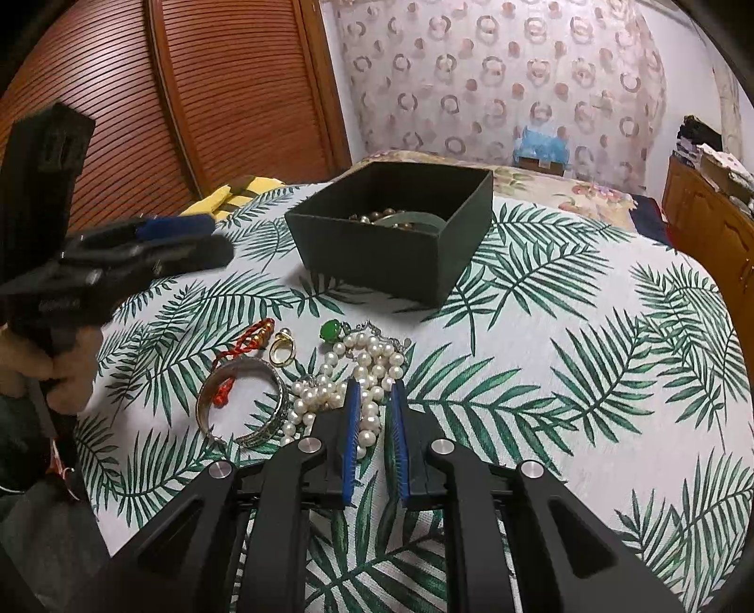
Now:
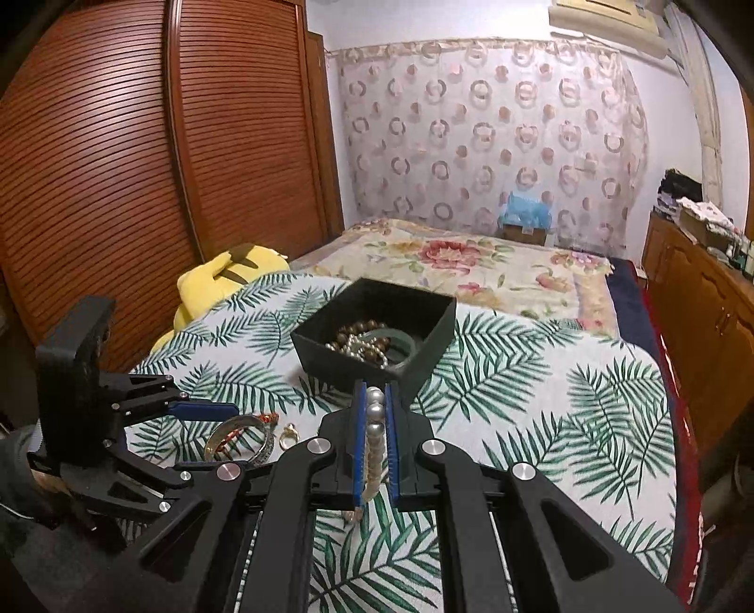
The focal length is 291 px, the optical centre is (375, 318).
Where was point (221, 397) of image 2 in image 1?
[204, 313]
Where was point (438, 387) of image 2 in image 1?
[482, 275]
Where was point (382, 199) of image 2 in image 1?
[390, 136]
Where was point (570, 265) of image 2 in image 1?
[593, 196]
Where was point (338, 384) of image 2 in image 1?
[349, 276]
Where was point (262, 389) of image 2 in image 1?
[253, 296]
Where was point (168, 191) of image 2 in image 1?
[160, 137]
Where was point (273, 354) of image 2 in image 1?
[269, 258]
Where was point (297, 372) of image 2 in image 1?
[297, 271]
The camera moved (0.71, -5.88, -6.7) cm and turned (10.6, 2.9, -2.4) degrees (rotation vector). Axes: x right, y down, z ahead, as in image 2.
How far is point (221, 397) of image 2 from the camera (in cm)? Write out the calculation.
In image 1: (204, 313)
Lens distortion: too large to triangulate
Depth by eye: about 29.0 cm
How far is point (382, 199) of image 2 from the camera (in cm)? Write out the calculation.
In image 1: (390, 136)
Lens distortion: too large to triangulate
Depth by eye: about 223.9 cm
